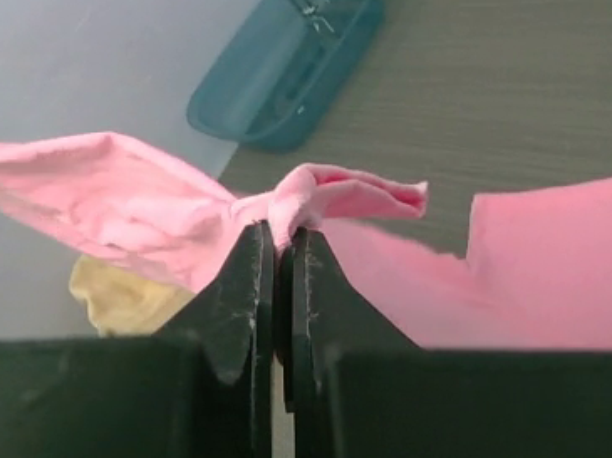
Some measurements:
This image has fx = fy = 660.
point (145, 93) depth from viewpoint: 99.2 cm
closest between point (398, 37) and point (274, 27): Point (398, 37)
point-to-point distance point (555, 10)–point (41, 126): 70.3 cm
sensor-to-point (555, 10) distance: 81.2 cm
point (41, 126) camera range: 89.3 cm
